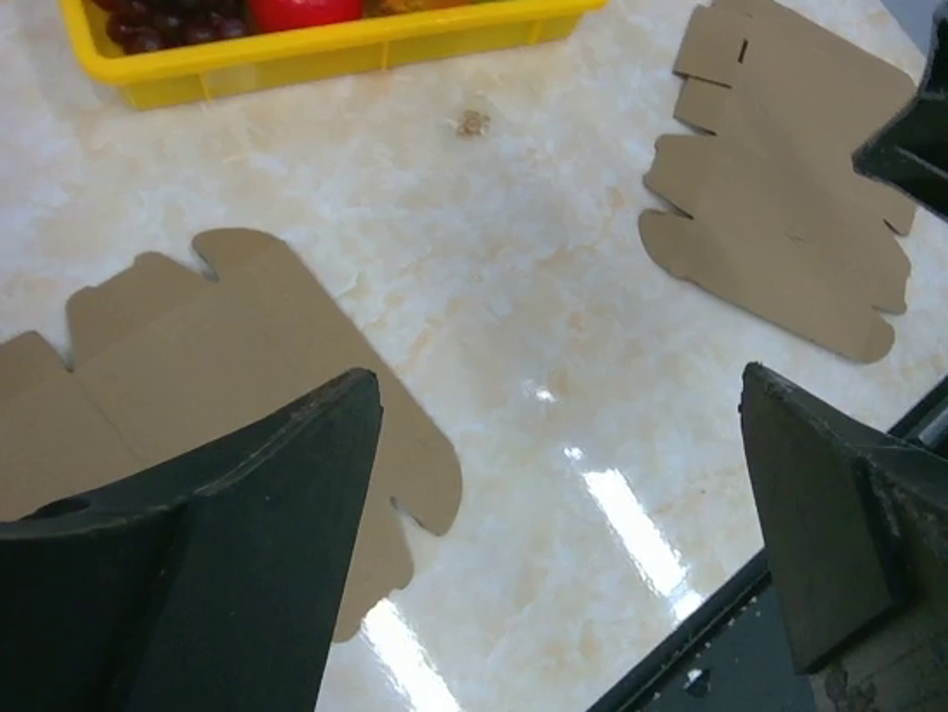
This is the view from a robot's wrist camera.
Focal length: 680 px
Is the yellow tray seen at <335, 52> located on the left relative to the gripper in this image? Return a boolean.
True

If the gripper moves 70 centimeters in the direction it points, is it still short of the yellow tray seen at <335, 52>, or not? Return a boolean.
False

